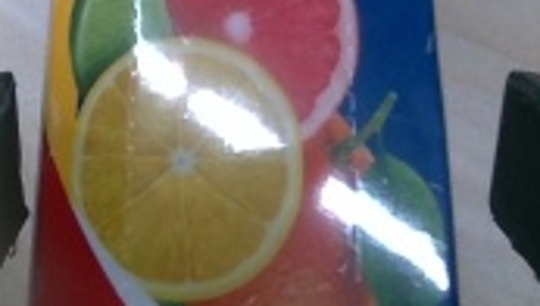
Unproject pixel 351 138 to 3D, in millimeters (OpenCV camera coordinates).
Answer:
(10, -2, 84)

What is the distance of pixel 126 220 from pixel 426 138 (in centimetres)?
3.7

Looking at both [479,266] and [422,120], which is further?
[479,266]

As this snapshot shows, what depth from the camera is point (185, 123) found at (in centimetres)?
8.3

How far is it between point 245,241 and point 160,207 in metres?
0.011

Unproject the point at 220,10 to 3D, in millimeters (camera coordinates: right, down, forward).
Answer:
(-6, -18, 85)

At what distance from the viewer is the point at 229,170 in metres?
0.083

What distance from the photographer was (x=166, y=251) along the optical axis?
81 mm

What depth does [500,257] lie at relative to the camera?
0.137m

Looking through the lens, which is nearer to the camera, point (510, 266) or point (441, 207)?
point (441, 207)

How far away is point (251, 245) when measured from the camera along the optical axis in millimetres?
82

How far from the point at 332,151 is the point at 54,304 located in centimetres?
3.8

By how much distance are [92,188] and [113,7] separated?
23 millimetres

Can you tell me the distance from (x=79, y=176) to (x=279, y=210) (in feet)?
0.081

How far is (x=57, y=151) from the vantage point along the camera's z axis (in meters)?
0.083

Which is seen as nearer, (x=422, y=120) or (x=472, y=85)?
(x=422, y=120)

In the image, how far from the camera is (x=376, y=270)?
0.082 metres

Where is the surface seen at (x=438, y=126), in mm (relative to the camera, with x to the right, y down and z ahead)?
(20, -3, 86)

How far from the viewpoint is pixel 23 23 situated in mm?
138

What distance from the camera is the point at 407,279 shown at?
82mm
